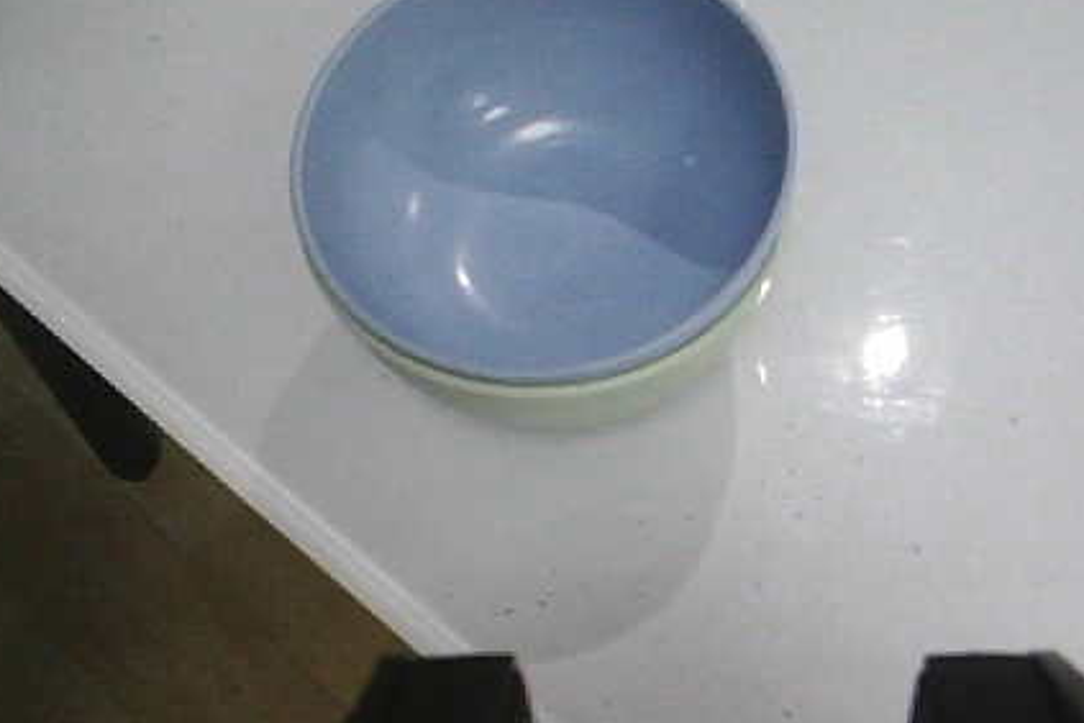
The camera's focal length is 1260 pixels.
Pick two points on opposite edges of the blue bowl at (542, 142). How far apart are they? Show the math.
Real span ≈ 13.1 cm
Opposite edges: (296, 151), (787, 175)
Apparent span = √((787 − 296)² + (175 − 151)²) = 492 px
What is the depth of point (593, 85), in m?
0.386
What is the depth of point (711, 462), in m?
0.371
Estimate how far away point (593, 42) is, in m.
0.378
